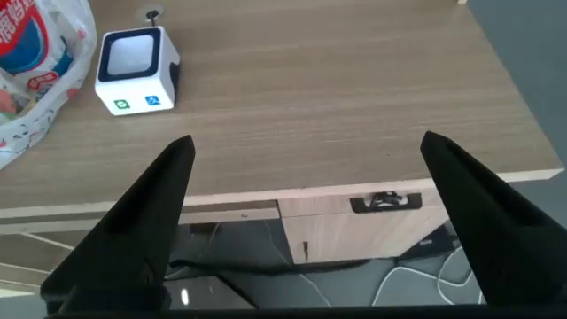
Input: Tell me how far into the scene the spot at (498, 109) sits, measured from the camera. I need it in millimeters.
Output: Maybe 419 millimeters.
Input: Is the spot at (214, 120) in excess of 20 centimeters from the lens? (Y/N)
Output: Y
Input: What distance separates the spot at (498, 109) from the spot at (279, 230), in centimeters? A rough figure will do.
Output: Close to 82 centimeters.
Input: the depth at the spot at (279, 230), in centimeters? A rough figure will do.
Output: That's 108 centimeters.
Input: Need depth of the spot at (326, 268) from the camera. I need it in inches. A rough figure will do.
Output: I'd estimate 44 inches.
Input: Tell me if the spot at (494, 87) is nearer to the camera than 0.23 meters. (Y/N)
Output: N
